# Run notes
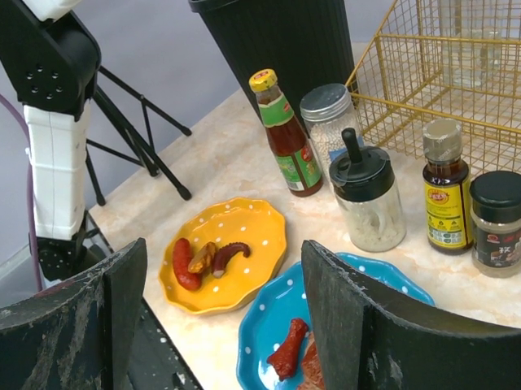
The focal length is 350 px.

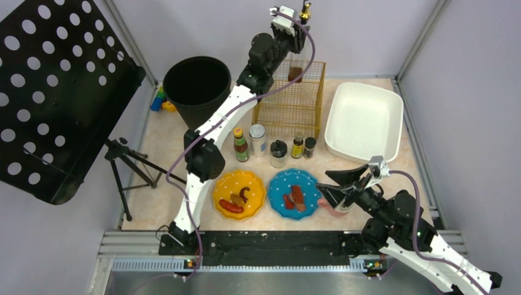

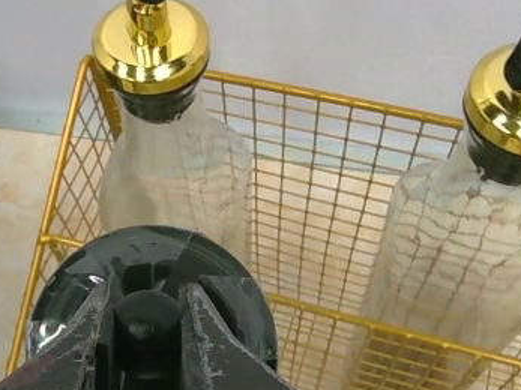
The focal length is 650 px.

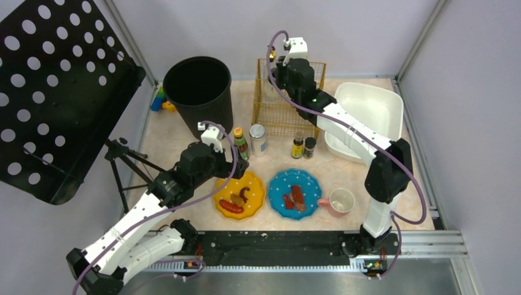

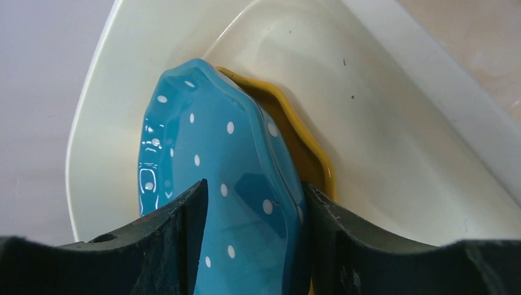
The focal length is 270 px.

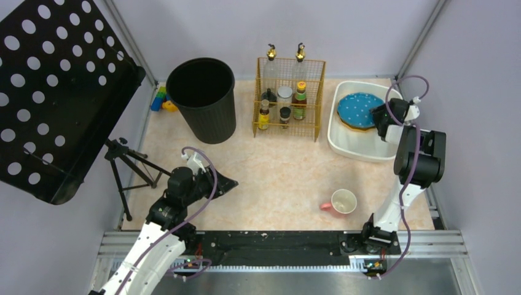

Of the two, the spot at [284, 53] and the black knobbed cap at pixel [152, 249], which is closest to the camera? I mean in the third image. Pretty sure it's the black knobbed cap at pixel [152, 249].
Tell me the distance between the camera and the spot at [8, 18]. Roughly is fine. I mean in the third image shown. 49 cm, roughly.
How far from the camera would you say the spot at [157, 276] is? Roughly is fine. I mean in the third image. I'd say 15 cm.
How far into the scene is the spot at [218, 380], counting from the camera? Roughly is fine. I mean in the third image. Approximately 9 cm.
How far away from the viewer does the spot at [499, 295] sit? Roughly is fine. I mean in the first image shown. Its depth is about 34 cm.
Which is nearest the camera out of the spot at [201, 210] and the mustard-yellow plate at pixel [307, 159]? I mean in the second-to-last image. The nearer one is the spot at [201, 210].
